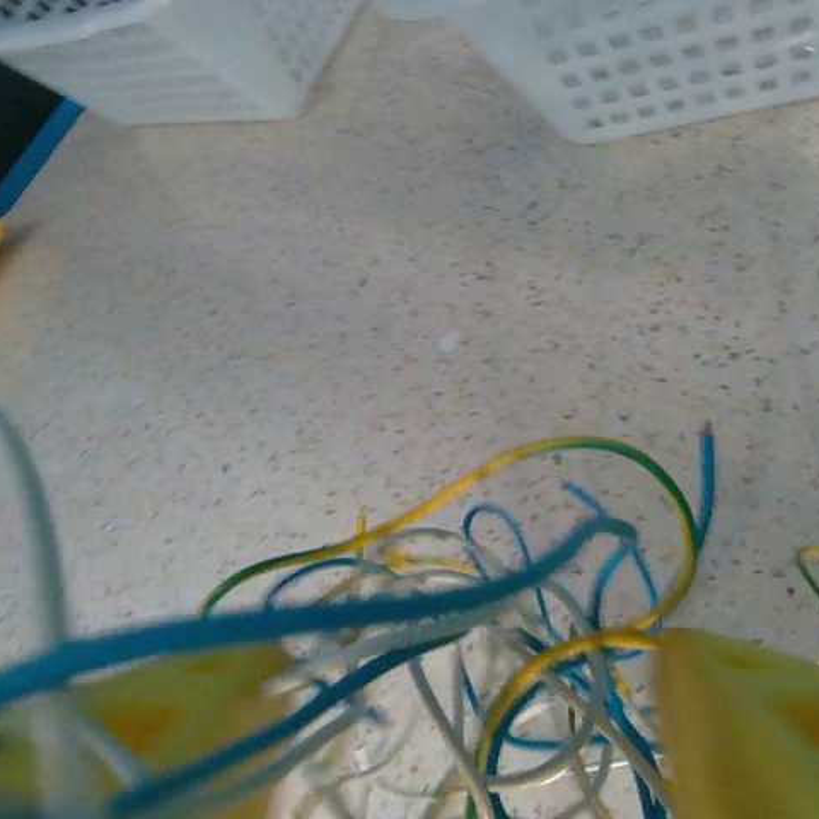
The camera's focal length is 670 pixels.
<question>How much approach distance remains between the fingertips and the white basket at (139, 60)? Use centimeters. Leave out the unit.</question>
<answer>33.4</answer>
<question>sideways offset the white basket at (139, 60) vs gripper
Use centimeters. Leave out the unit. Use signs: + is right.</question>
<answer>-17.6</answer>
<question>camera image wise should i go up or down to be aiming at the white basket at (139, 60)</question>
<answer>up</answer>
